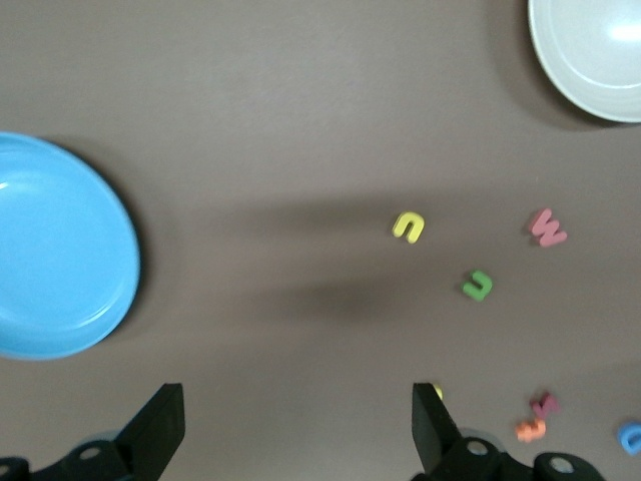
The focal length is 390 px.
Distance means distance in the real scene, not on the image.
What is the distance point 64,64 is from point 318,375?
1.158 ft

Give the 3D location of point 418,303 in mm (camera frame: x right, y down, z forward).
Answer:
(91, 56, 373)

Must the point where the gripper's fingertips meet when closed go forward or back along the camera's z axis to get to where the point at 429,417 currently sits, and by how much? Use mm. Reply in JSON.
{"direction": "back", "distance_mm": 40}

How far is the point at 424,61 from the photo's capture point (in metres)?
0.318

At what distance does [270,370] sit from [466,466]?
0.311m

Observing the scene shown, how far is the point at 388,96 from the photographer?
1.064ft

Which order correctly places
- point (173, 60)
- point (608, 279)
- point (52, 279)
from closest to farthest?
point (173, 60), point (52, 279), point (608, 279)

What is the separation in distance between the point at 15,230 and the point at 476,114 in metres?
0.414

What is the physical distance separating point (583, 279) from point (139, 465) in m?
0.402

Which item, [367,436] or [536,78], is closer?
[536,78]

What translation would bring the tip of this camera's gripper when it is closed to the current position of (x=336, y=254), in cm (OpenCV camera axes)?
(2.2, -5.4, 19.4)

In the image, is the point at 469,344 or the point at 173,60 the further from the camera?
the point at 469,344

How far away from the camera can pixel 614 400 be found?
40.9 centimetres

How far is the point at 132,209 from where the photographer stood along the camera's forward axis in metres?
0.341

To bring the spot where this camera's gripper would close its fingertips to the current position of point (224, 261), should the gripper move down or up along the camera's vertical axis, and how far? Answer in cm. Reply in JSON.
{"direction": "up", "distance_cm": 4.8}

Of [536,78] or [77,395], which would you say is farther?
[77,395]

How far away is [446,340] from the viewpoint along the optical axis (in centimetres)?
38.5

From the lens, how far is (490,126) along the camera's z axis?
33.3 centimetres

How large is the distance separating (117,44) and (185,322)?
245mm

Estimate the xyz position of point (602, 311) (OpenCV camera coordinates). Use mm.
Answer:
(277, 66, 382)

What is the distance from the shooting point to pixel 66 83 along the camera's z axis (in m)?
0.314

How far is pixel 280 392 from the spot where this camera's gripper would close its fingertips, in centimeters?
24.8

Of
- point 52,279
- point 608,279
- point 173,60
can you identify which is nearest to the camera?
point 173,60

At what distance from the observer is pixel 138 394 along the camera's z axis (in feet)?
1.277

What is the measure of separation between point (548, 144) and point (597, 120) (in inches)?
1.79

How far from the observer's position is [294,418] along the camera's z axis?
40.2 centimetres

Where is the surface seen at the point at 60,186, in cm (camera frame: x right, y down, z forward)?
(-22.5, -5.0, 32.9)
